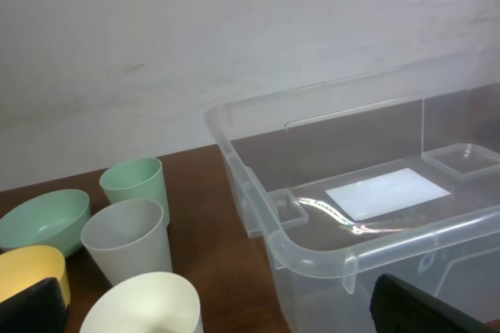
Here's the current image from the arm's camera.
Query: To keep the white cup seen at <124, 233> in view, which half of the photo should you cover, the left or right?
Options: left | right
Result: right
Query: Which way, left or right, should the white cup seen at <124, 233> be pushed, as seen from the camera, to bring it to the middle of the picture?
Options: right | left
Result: right
